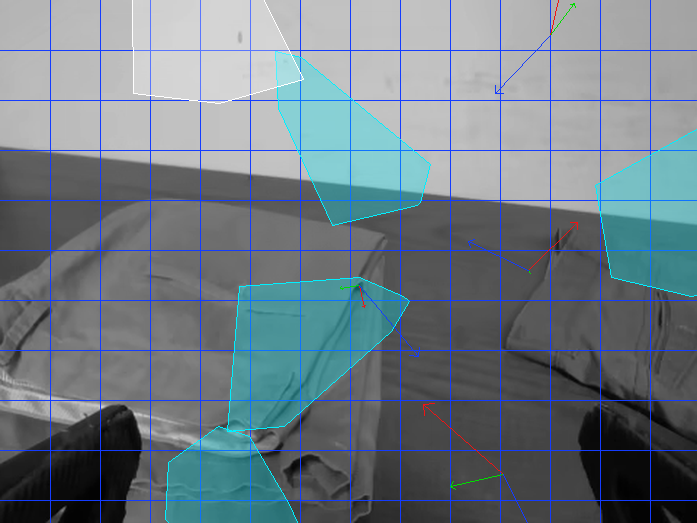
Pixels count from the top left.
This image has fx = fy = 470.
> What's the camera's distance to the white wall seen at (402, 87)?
0.536 m
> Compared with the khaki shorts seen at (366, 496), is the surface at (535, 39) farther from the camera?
yes
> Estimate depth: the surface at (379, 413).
0.304 m
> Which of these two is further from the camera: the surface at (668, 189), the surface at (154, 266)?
the surface at (668, 189)
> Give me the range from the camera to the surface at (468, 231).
0.526 m
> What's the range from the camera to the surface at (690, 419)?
0.303 m
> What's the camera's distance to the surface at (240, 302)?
0.350 m
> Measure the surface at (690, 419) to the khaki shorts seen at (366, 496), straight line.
0.226 m
